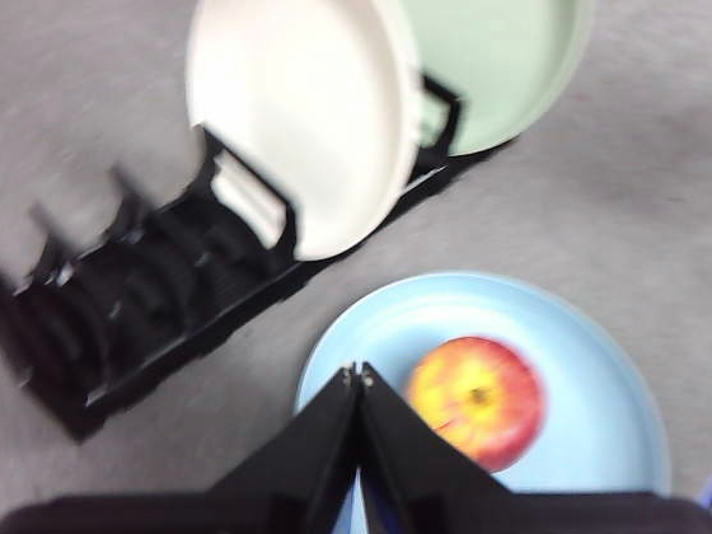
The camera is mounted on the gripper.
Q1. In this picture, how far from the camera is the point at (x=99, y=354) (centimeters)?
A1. 35.1 cm.

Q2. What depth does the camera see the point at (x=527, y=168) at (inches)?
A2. 19.0 in.

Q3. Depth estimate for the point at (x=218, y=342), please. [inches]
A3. 15.0 in.

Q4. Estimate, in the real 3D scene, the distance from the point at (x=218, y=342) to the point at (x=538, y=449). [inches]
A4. 8.2 in.

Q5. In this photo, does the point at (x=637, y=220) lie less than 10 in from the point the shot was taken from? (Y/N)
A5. N.

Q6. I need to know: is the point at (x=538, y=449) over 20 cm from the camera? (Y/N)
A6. Y.

